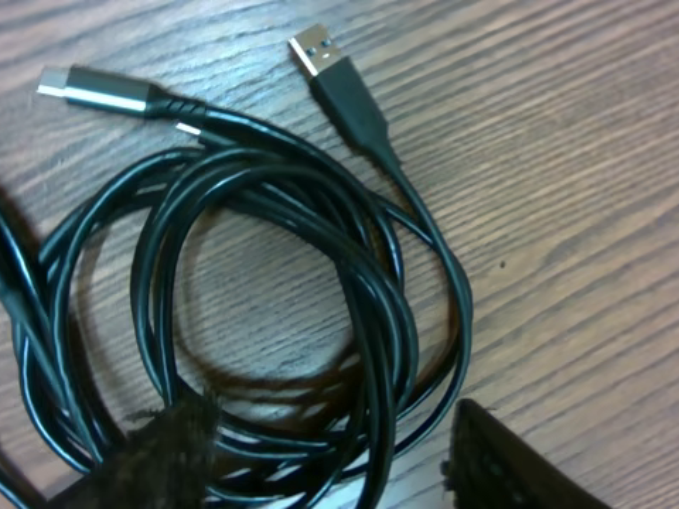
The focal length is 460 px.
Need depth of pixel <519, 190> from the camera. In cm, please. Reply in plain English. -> In this image, the depth of pixel <519, 190> is roughly 16.1 cm.
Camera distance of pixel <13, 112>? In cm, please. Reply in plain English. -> The picture puts pixel <13, 112> at a depth of 13.5 cm.
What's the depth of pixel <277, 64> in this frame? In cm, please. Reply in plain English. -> The picture puts pixel <277, 64> at a depth of 14.3 cm.
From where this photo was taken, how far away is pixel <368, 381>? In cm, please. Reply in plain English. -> The depth at pixel <368, 381> is 14.8 cm.
